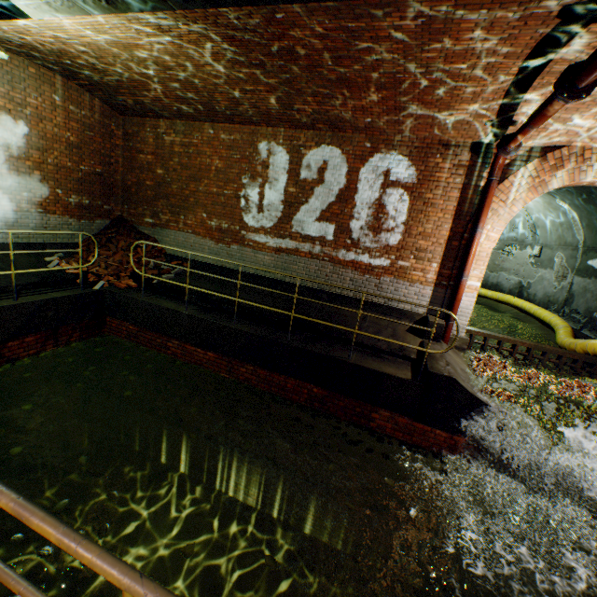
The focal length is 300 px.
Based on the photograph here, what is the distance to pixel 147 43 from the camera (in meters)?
4.93

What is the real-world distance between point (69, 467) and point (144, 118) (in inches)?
376

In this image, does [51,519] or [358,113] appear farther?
[358,113]

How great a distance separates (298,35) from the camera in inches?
158

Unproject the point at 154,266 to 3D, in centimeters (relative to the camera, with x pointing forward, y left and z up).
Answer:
(896, 433, 97)

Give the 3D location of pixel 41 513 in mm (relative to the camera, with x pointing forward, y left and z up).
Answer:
(922, 794, -664)

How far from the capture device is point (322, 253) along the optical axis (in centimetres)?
765

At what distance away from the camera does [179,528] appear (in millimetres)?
6750

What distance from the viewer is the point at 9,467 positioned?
6.20 m

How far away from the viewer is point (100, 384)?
7801mm

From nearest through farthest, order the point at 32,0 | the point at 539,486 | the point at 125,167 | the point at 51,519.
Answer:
the point at 51,519, the point at 32,0, the point at 539,486, the point at 125,167

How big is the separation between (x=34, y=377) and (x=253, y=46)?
7500 millimetres

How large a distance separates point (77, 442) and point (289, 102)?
9573 mm

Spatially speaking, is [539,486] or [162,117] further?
[162,117]

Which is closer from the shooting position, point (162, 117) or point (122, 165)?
point (162, 117)

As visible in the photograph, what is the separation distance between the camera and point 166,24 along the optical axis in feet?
13.4

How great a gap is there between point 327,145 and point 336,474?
24.0 ft

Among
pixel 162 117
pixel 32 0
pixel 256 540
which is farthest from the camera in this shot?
pixel 162 117

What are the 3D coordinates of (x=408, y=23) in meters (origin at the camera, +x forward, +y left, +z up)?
(3.37, -1.24, 3.10)

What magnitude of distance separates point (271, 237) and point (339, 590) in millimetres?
7922

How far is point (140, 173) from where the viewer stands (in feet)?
29.9

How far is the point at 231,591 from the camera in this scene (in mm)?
5906

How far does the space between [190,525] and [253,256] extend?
6.62 meters
